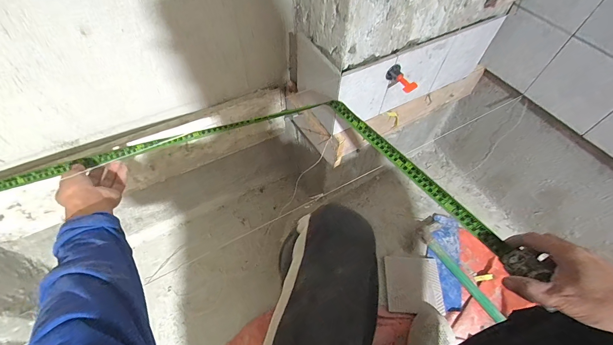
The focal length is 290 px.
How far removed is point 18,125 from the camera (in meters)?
0.48

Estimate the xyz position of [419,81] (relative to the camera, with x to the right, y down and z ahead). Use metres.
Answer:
(0.250, -0.199, 0.629)

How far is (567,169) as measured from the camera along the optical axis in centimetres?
68.4

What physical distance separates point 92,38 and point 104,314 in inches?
16.20

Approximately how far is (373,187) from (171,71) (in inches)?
26.81

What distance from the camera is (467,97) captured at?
2.803 feet

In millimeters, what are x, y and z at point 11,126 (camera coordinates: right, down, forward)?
(-496, -78, 480)

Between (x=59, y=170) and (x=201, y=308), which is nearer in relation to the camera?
(x=59, y=170)

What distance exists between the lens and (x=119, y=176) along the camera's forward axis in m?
0.49

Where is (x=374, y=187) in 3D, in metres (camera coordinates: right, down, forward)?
(0.228, 0.051, 0.958)

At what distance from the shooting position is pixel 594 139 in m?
0.59

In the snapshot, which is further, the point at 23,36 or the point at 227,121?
the point at 227,121

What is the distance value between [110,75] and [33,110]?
0.444 feet

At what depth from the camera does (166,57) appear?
0.52 meters

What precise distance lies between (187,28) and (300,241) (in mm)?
418

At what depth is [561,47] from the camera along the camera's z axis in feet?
2.03

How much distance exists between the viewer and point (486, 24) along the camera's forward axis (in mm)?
628

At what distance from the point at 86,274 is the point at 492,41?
882 millimetres

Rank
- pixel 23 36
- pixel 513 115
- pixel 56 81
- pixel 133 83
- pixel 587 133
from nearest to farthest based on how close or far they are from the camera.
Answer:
pixel 23 36, pixel 56 81, pixel 133 83, pixel 587 133, pixel 513 115

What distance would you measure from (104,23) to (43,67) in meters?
0.12

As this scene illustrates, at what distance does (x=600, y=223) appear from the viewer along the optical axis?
0.67 meters

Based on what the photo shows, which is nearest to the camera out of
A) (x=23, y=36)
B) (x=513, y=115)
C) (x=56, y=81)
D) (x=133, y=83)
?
(x=23, y=36)

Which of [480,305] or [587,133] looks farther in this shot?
[480,305]
